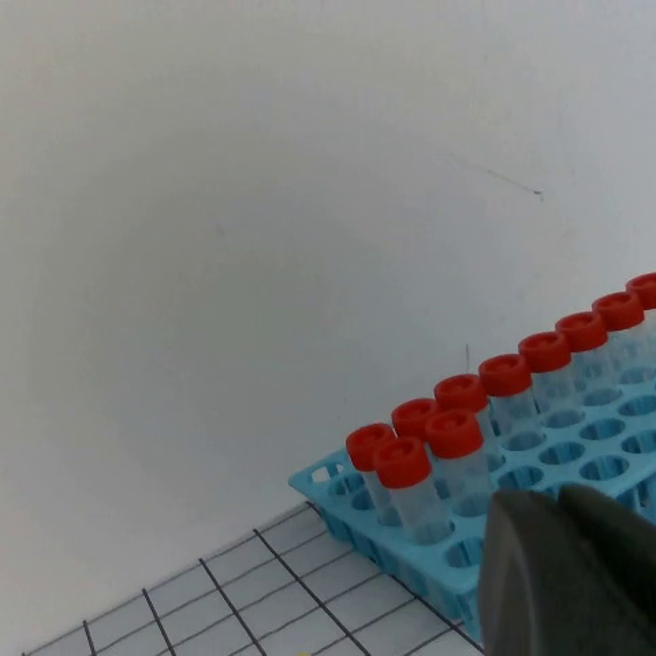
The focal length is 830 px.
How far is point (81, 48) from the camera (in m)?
0.559
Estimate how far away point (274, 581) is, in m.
0.629
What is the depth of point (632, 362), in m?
0.545
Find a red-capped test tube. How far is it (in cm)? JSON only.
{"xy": [402, 461], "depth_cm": 45.3}
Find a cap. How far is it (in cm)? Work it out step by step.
Position in the image: (506, 376)
Opposite edges: (482, 383), (528, 368)
Apparent size = sqrt((528 - 482)**2 + (383 - 368)**2) = 48 px
Physical size ~ 2.8 cm
Depth = focal length * physical size / apparent size = 830 * 2.8 / 48 = 48.4 cm
